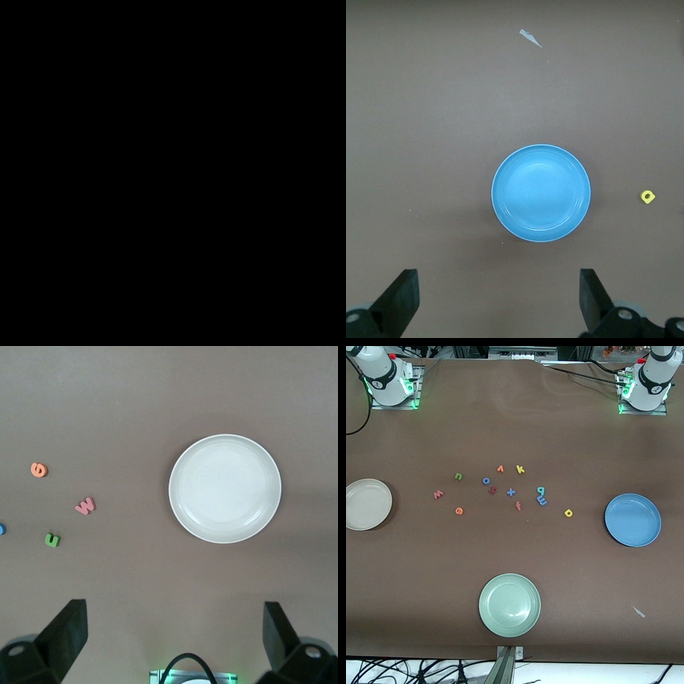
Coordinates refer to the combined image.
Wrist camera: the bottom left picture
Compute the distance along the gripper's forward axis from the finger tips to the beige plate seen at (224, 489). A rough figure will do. Approximately 391 mm.
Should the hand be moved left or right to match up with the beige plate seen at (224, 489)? Right.
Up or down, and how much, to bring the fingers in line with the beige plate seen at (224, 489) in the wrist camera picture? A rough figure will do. Up: 32 mm.
